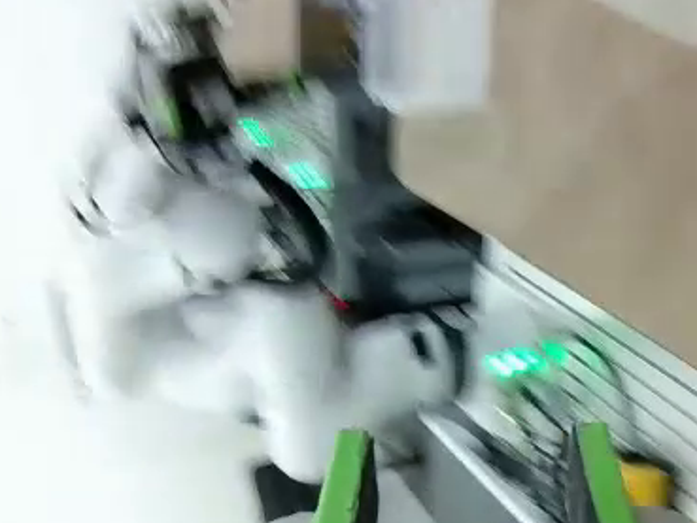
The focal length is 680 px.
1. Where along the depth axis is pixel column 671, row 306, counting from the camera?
50.0 cm, roughly.
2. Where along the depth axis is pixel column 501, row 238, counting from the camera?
75.0 cm, roughly.
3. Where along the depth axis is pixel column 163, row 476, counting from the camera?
350.6 cm, roughly.
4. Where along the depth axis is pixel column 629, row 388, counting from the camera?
75.9 cm, roughly.
